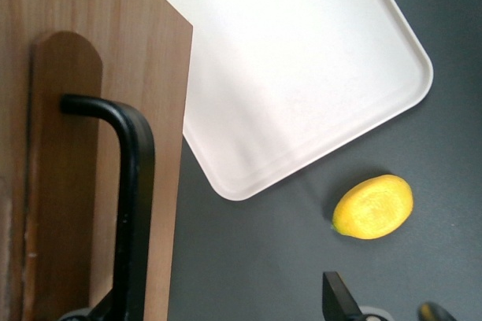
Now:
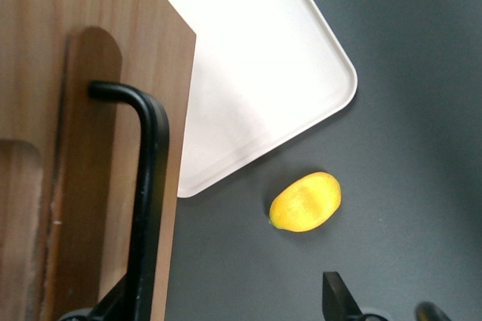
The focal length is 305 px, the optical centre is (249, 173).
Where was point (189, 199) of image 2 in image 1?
[241, 202]
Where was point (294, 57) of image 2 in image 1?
[359, 47]
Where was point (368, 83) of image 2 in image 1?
[445, 76]
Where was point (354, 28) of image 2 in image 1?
[430, 13]
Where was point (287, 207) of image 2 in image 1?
[354, 213]
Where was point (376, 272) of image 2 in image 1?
[445, 280]
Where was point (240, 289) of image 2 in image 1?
[296, 295]
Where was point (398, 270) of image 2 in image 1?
[471, 278]
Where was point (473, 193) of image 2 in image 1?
out of view
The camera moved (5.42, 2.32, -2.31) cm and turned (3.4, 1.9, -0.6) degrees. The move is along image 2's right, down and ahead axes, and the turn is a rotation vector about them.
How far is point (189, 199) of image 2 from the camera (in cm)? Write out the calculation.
In image 1: (241, 202)
Lens distortion: small
Without the rotation = (241, 202) rotated by (-3.4, -1.9, 0.6) degrees = (230, 220)
Shift in x = 230 − 189 = 41 px
Pixels from centre = 230 − 249 = -19 px
Depth = (focal length × move right − pixels from centre × move ahead) / shift = (305 × 5.42 − (-19) × (-2.31)) / 41 = (1653.1 − 43.89) / 41 = 1609.21 / 41 = 39.2 cm
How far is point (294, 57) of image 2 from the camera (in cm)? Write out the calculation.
In image 1: (359, 47)
Lens distortion: small
Without the rotation = (359, 47) rotated by (-3.4, -1.9, 0.6) degrees = (347, 70)
Shift in x = 347 − 294 = 53 px
Pixels from centre = 347 − 249 = 98 px
Depth = (focal length × move right − pixels from centre × move ahead) / shift = (305 × 5.42 − 98 × (-2.31)) / 53 = (1653.1 − (-226.38)) / 53 = 1879.48 / 53 = 35.5 cm
